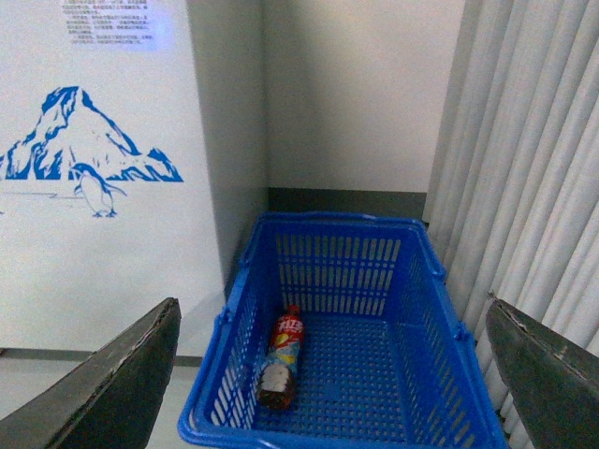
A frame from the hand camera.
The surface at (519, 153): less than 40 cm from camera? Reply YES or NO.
NO
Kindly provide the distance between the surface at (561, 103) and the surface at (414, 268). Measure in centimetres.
Approximately 34.5 cm
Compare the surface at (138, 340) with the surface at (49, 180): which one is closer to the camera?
The surface at (138, 340)
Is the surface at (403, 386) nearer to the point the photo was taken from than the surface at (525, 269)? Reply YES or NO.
NO
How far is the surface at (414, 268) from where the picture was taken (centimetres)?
Approximately 68.9 cm
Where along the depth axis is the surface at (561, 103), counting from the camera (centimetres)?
Approximately 45.8 cm
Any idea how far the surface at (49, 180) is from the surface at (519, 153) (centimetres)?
Approximately 65.4 cm
